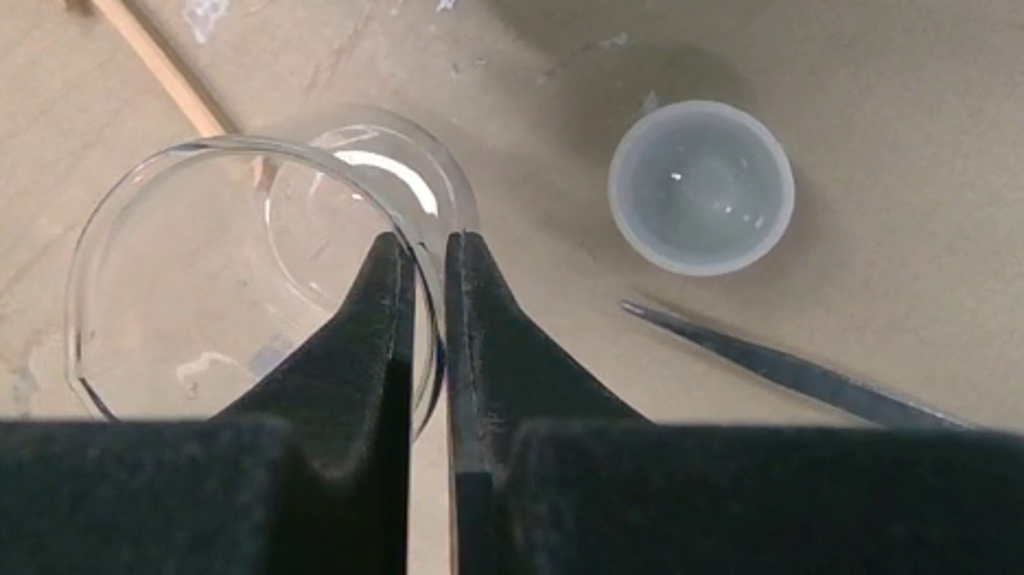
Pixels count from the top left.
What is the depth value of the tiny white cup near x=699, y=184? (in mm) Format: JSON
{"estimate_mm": 260}

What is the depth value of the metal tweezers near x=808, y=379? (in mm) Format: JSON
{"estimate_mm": 266}

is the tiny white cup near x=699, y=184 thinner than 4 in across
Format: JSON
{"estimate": true}

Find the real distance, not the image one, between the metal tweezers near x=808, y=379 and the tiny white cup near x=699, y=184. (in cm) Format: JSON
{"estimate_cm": 6.4}

